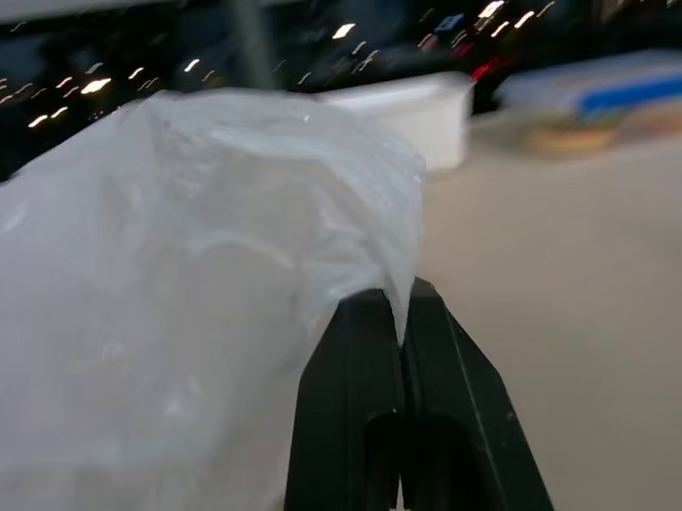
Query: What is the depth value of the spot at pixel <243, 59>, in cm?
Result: About 82.3cm.
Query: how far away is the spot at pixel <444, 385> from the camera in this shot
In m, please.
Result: About 0.061m.
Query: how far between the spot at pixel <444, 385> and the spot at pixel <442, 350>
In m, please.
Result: About 0.006m.
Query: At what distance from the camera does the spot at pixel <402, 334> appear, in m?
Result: About 0.068m.
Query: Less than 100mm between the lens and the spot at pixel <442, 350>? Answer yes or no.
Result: Yes.
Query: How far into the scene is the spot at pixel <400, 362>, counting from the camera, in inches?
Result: About 2.5in.
